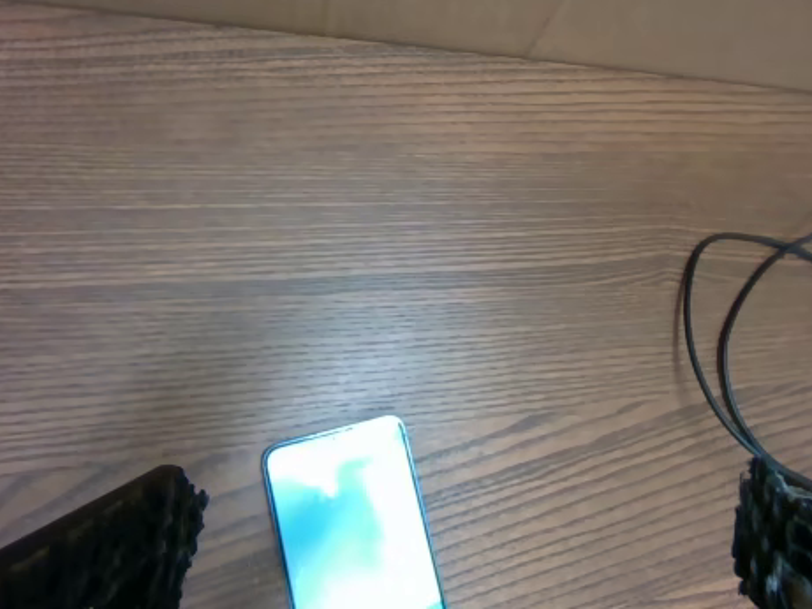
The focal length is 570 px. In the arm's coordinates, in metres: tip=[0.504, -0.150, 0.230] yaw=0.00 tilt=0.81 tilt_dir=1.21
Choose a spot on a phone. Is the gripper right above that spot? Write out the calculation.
Phone: pixel (340, 477)
Where the gripper would land: (321, 470)
Error right in the image ≈ 0.010 m
Error up in the image ≈ -0.004 m
Image right, in the arm's axes = (cos(yaw), sin(yaw)) = (cos(0.00), sin(0.00)) = (1.000, 0.000)
Image up, in the arm's axes = (-sin(yaw), cos(yaw)) = (0.000, 1.000)
Move = error right * image right + error up * image up = 0.010 * (1.000, 0.000) + (-0.004) * (0.000, 1.000) = (0.010, -0.004) m
Goal = tip + move = (0.504, -0.150) + (0.010, -0.004) = (0.514, -0.154) m
Length of the move = sqrt(0.010^2 + (-0.004)^2) = 0.011 m
Lined up (within 0.02 m)? 0.011 < 0.02, so yes
